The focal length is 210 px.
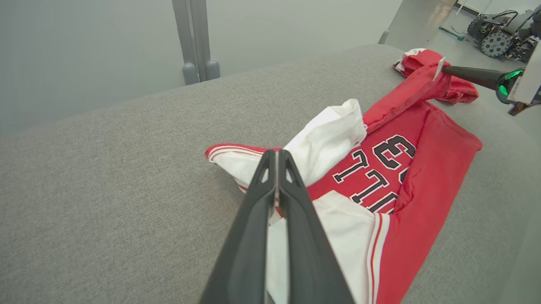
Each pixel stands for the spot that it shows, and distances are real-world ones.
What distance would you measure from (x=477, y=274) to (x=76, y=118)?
554 millimetres

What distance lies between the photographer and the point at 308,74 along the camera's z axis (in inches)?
16.31

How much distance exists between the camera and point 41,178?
0.687 feet

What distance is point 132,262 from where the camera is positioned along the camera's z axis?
6.89 inches

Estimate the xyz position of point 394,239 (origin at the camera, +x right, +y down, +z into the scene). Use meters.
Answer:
(0.131, 0.099, 0.212)

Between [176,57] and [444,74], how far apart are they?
0.617 m

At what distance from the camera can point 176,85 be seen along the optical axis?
63.1 centimetres

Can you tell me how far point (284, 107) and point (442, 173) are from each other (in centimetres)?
25.0

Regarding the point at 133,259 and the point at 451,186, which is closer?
the point at 133,259

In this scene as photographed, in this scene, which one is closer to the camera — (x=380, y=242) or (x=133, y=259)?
(x=133, y=259)

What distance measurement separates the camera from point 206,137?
27.0 cm

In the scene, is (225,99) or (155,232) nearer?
(155,232)

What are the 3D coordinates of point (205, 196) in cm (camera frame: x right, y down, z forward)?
(-6.9, 5.4, 22.0)

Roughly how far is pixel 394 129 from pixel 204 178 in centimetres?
29.8

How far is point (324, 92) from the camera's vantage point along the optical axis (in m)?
0.369

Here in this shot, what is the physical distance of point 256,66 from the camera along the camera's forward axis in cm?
74.2

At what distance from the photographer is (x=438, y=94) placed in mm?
348
